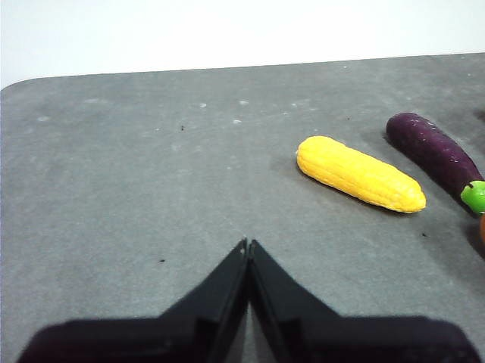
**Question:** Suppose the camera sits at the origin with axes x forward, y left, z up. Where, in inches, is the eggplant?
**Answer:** [15.1, -7.2, 2.1]

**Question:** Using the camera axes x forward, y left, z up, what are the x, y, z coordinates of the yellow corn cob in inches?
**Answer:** [13.0, -3.4, 0.6]

